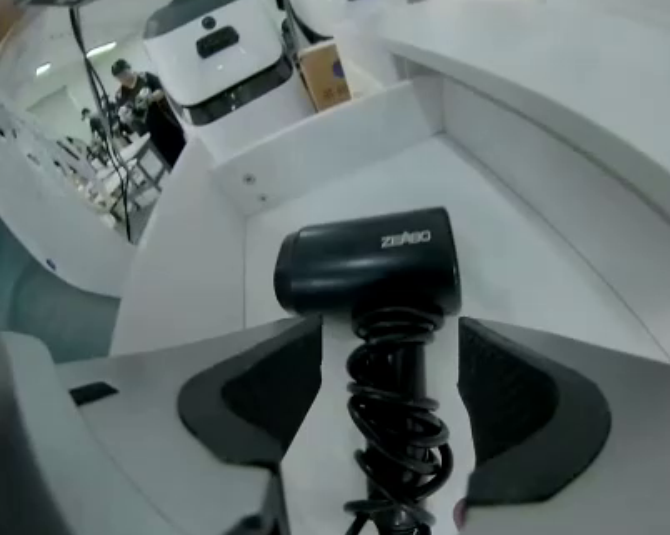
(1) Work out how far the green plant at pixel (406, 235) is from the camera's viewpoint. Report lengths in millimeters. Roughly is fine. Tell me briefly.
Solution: I can't spot any green plant.
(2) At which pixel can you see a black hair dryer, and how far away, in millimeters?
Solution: (367, 264), 140 millimetres
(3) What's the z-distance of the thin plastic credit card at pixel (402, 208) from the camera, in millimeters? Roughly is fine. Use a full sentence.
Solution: No thin plastic credit card in view, so I can't say.
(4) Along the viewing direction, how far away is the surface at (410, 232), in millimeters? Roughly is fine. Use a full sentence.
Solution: The distance from the camera to the surface at (410, 232) is 136 millimetres.
